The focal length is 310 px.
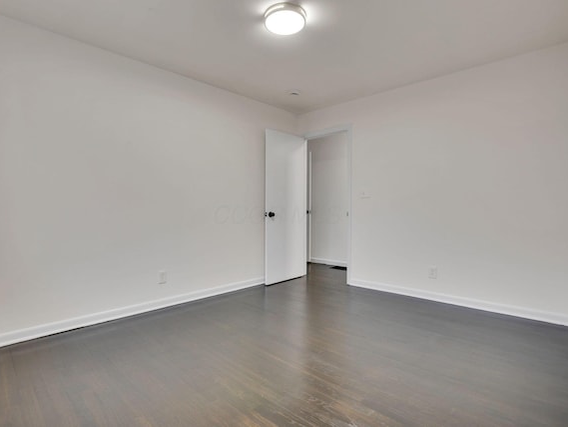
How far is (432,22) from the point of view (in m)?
2.44

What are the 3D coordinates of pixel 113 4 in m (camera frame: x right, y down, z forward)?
(-1.21, -1.48, 2.20)

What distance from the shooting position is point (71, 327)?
104 inches

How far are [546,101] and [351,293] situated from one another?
268 centimetres

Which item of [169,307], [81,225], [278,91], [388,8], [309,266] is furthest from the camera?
[309,266]

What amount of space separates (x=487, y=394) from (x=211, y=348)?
1.77 meters

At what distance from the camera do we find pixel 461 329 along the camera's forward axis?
2.74 metres

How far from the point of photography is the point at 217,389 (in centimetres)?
182

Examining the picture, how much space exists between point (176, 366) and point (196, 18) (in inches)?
98.6

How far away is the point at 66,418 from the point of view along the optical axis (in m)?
1.55

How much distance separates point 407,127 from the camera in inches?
147

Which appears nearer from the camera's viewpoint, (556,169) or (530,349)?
(530,349)

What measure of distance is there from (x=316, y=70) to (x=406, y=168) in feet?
5.03

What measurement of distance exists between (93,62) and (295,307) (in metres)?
3.01

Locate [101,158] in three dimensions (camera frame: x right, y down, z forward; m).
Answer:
(-1.66, -0.50, 2.81)

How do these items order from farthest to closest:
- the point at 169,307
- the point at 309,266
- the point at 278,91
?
1. the point at 309,266
2. the point at 278,91
3. the point at 169,307

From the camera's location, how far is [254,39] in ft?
8.74

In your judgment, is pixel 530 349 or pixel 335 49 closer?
pixel 530 349

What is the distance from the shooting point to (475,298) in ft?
10.7

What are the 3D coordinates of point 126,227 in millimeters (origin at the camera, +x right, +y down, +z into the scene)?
(-1516, 135, 2979)

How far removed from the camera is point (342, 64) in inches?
123

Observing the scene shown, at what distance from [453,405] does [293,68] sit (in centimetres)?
304

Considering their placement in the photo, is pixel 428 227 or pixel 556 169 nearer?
pixel 556 169
